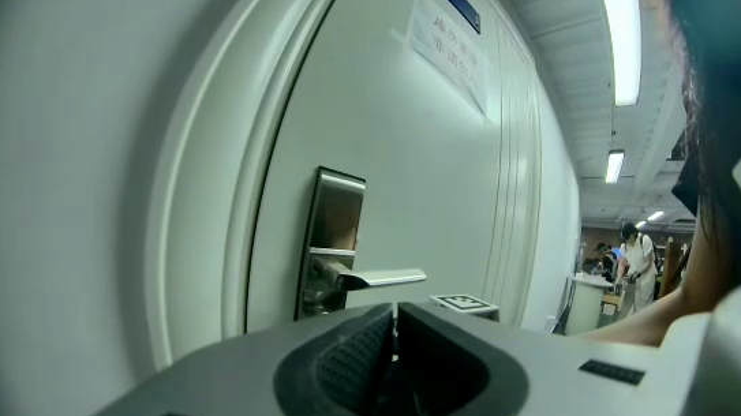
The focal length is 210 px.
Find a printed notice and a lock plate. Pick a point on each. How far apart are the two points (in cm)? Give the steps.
Printed notice: at (445, 47), depth ≈ 42.3 cm
Lock plate: at (335, 239), depth ≈ 26.0 cm
Difference in the image plane ≈ 48.0 cm
Depth difference = 42.3 - 26.0 = 16.3 cm
Total distance = √(difference in the image plane² + depth difference²) = √(48.0² + 16.3²) = 50.7 cm
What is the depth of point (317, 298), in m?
0.24
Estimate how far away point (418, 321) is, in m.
0.08
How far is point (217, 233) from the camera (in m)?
0.18
